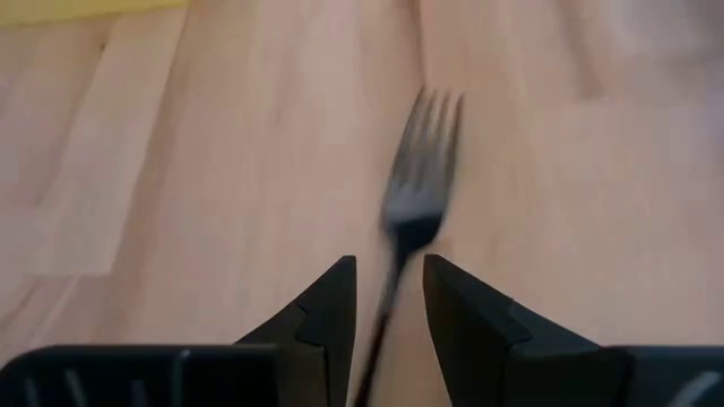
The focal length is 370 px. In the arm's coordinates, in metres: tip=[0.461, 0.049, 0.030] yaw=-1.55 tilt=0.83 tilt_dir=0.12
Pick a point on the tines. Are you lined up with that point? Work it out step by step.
Tines: pixel (429, 119)
Spot straight below the gripper: (397, 295)
Gap right in the image: about 0.019 m
Gap up in the image: about 0.081 m
Image right, in the arm's axes = (cos(yaw), sin(yaw)) = (cos(-1.55), sin(-1.55)) = (0.021, -1.000)
Image up, in the arm's axes = (-sin(yaw), cos(yaw)) = (1.000, 0.021)
Move = gap right * image right + gap up * image up = 0.019 * (0.021, -1.000) + 0.081 * (1.000, 0.021) = (0.081, -0.017) m
Goal = tip + move = (0.461, 0.049) + (0.081, -0.017) = (0.542, 0.032) m
Distance to move = sqrt(0.081^2 + (-0.017)^2) = 0.083 m
Lined up (within 0.02 m)? 0.083 >= 0.02, so no
